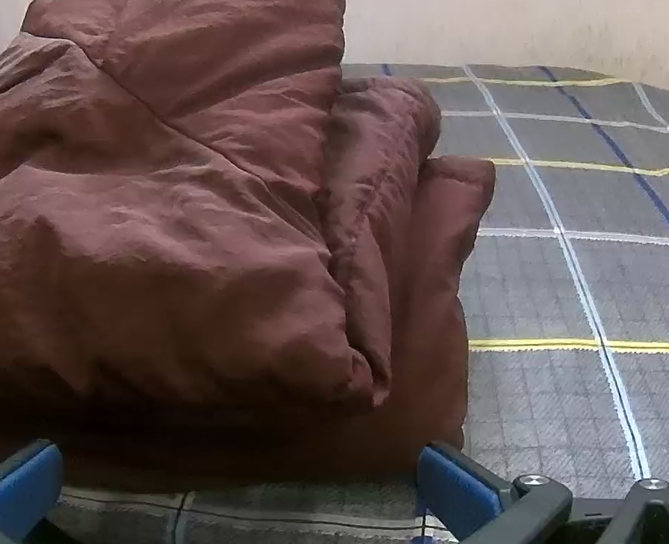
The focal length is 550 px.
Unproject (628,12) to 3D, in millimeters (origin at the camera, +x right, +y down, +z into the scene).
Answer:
(394, -344, 586)

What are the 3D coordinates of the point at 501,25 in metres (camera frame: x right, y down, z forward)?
(0.228, -0.327, 0.651)

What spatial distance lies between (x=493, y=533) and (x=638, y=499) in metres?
0.031

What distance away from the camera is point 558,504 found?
81 mm

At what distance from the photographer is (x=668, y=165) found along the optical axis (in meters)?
0.443

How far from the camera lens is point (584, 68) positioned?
657mm

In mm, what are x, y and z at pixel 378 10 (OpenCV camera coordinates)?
(68, -350, 675)

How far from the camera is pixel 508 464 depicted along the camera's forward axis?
216mm

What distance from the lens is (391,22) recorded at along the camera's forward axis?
2.239ft

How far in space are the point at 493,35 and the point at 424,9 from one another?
0.096m

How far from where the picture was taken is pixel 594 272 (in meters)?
0.313

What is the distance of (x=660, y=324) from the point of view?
27.2 centimetres

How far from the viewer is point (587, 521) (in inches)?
3.22

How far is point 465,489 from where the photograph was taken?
0.101 metres
